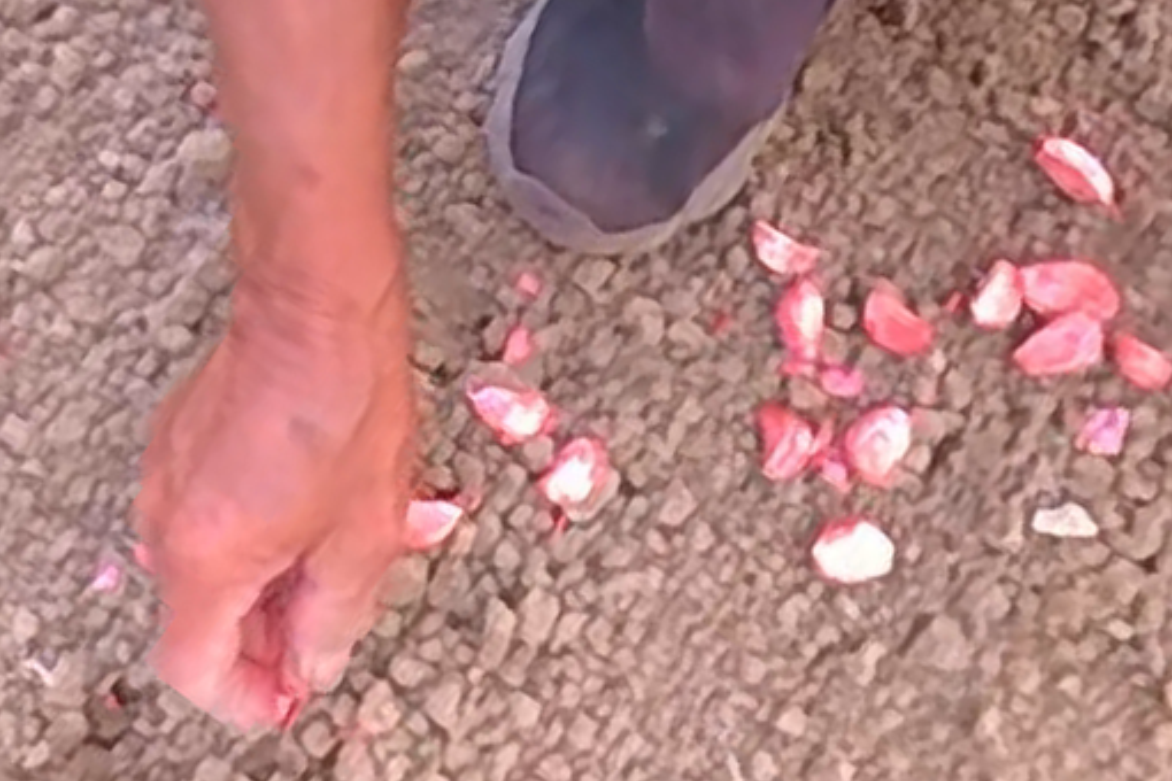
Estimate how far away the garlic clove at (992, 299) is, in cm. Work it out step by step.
Opposite edges: (999, 260), (999, 330)
Physical size: about 2.7 cm
Apparent size = 330 - 260 = 70 px
Focal length: about 1530 px
Distance = focal length * physical size / apparent size = 1530 * 2.7 / 70 = 59.0 cm
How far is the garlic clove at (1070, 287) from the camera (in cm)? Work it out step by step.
Opposite edges: (1020, 286), (1119, 292)
Physical size: about 3.8 cm
Apparent size = sqrt((1119 - 1020)^2 + (292 - 286)^2) = 99 px
Distance = focal length * physical size / apparent size = 1530 * 3.8 / 99 = 58.7 cm
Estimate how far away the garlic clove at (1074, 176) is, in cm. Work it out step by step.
Opposite edges: (1039, 138), (1114, 208)
Physical size: about 4.1 cm
Apparent size = sqrt((1114 - 1039)^2 + (208 - 138)^2) = 103 px
Distance = focal length * physical size / apparent size = 1530 * 4.1 / 103 = 60.9 cm
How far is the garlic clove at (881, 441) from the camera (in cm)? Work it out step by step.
Opposite edges: (878, 406), (878, 486)
Physical size: about 2.9 cm
Apparent size = 486 - 406 = 80 px
Distance = focal length * physical size / apparent size = 1530 * 2.9 / 80 = 55.5 cm
